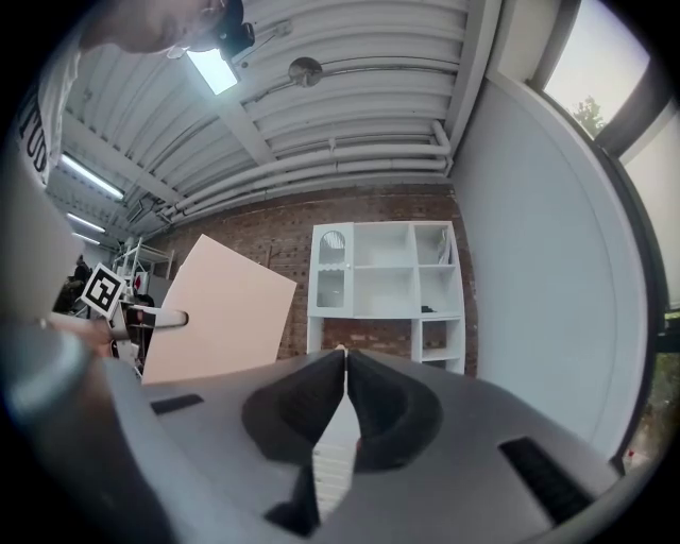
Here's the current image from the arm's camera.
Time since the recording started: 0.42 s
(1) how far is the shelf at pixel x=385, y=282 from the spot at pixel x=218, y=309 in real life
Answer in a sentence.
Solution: It comes to 110.3 centimetres.
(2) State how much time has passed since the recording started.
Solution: 0.42 s
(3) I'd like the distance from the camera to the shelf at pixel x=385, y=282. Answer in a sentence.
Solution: The depth is 120.4 centimetres.
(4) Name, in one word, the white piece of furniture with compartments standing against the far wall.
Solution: Cabinet
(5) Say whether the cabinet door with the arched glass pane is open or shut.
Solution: Shut
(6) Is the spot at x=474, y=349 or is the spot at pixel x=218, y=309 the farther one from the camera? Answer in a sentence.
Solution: The spot at x=474, y=349 sits farther back.
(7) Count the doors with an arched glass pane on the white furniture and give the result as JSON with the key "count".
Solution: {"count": 1}
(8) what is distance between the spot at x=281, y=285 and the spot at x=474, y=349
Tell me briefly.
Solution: approx 152.4 centimetres
